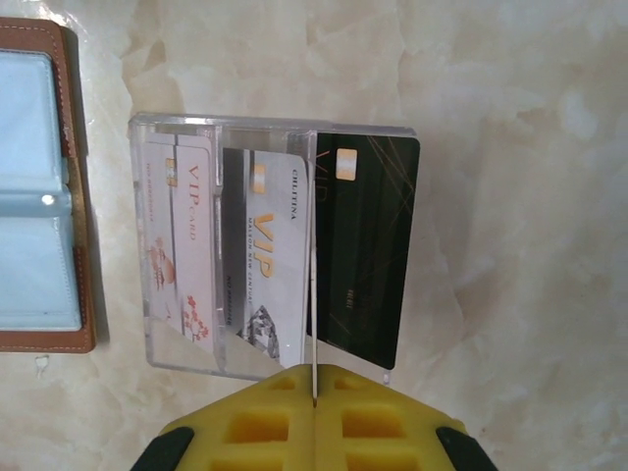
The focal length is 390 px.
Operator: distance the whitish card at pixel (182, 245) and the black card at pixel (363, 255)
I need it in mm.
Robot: About 78 millimeters.
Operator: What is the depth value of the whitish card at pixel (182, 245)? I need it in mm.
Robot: About 166 millimeters.
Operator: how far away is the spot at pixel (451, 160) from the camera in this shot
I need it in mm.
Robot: About 191 millimeters.
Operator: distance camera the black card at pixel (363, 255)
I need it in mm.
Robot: About 143 millimeters.
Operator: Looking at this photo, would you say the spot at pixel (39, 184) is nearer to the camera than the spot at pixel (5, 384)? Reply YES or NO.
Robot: YES.
